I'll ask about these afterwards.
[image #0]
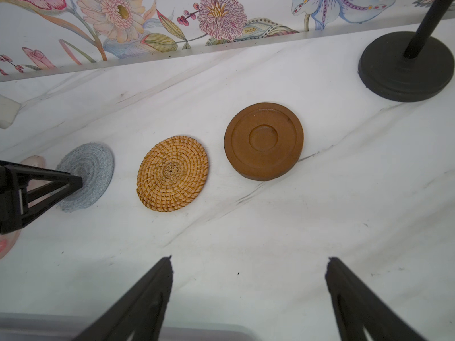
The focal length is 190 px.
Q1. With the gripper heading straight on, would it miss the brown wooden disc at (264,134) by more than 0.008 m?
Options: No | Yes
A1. Yes

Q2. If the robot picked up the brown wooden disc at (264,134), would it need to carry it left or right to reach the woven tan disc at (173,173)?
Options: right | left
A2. left

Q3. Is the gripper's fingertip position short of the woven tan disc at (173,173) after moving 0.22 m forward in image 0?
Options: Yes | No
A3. No

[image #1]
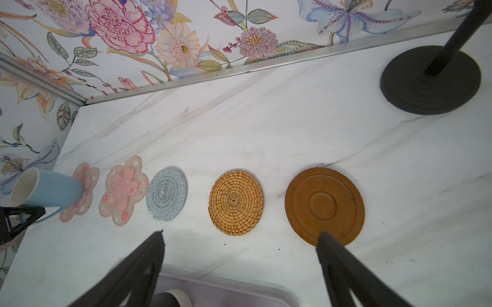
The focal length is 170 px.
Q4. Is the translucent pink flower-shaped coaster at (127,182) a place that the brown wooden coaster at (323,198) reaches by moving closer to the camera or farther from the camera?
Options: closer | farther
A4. farther

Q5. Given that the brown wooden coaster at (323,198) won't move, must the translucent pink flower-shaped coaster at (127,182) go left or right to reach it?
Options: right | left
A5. right

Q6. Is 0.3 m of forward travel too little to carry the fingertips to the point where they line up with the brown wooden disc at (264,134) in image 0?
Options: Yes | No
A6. No

